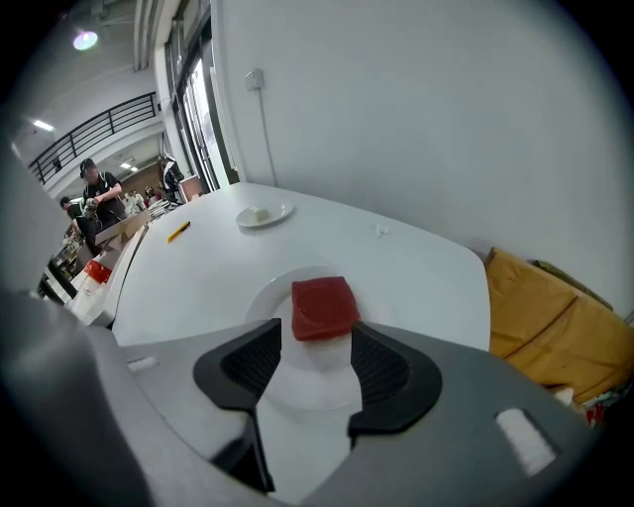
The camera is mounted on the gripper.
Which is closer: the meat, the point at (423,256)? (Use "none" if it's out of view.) the meat
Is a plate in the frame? yep
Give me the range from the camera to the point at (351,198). 47.3 cm
